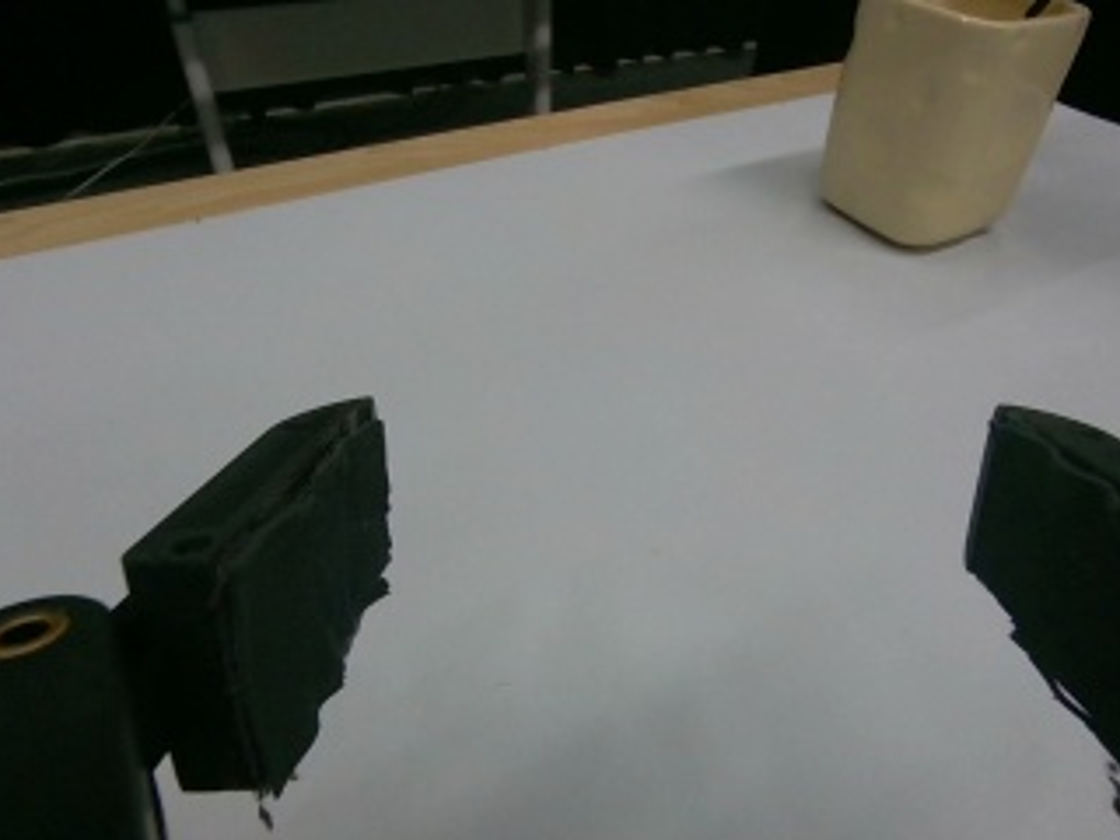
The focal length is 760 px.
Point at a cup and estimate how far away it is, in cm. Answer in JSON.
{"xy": [957, 61], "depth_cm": 32.8}
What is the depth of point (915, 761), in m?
0.193
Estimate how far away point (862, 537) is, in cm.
24.8
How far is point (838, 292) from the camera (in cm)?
35.9
